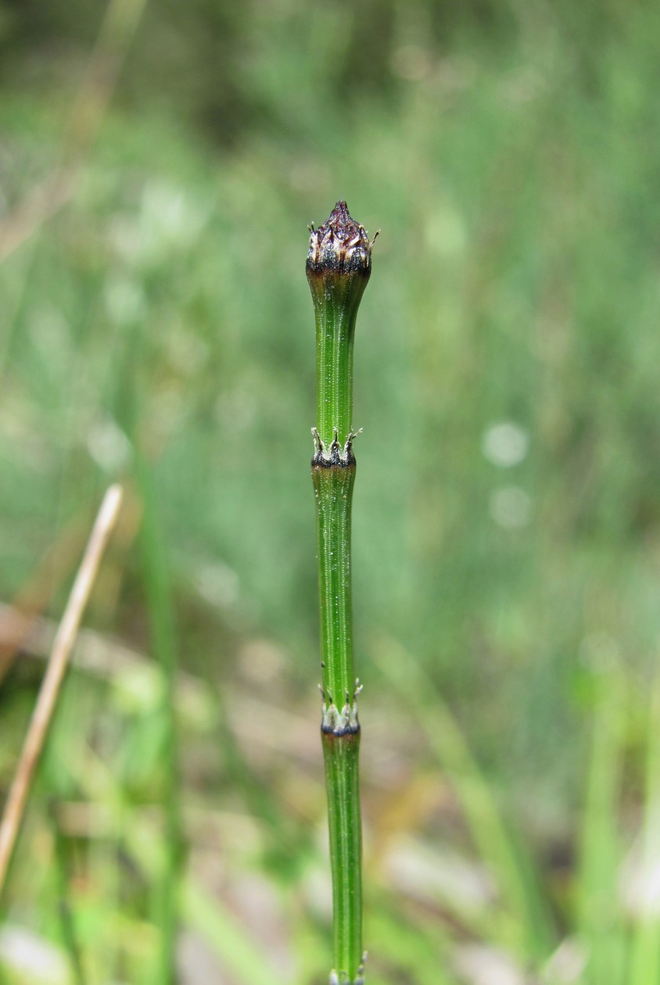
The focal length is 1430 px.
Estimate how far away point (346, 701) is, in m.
0.124
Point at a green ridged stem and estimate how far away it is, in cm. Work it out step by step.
Position in the image: (335, 578)
Opposite edges: (331, 466), (338, 707)
Span in the image = sqrt((338 - 331)^2 + (707 - 466)^2) = 241 px
Real span ≈ 2.0 cm
Distance from the camera = focal length * real span / span in the image = 1430 * 2.0 / 241 = 11.9 cm
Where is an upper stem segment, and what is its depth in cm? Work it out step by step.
Position in the image: (337, 313)
Opposite edges: (329, 444), (341, 202)
Span in the image = sqrt((341 - 329)^2 + (444 - 202)^2) = 242 px
Real span ≈ 2.0 cm
Distance from the camera = focal length * real span / span in the image = 1430 * 2.0 / 242 = 11.8 cm
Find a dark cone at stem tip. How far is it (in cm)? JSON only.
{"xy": [338, 245], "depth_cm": 11.6}
